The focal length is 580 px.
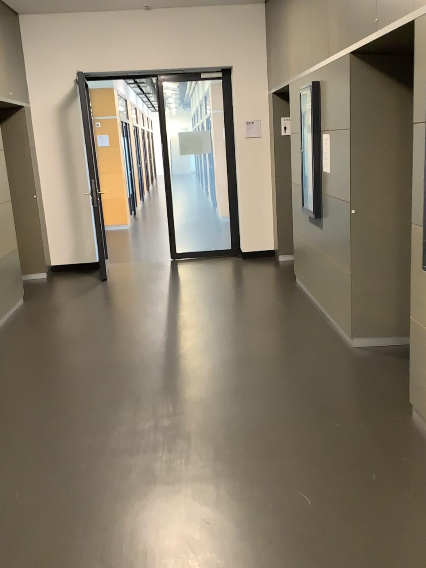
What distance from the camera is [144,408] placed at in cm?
355

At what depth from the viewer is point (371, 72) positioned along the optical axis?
3.86m

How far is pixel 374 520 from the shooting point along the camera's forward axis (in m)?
2.41

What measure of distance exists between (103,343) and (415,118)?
304cm

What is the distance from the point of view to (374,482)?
2.67 metres

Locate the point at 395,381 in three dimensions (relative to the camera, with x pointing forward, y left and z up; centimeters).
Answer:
(372, -117, -62)

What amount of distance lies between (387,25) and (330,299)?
235 centimetres

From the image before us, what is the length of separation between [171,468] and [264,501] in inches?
20.9

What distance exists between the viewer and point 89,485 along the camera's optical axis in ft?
9.21

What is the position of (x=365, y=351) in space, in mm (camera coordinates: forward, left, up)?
(4256, -1118, -491)

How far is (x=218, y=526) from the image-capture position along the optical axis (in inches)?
96.4

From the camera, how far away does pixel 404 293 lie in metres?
4.28

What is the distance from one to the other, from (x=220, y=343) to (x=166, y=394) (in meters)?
0.99

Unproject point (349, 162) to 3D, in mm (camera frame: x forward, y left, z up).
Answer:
(4036, -954, 851)

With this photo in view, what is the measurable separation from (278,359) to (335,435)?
3.79 ft

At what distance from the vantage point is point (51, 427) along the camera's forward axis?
339 centimetres

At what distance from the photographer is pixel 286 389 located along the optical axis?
12.1 feet

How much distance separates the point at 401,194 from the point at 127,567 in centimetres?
299
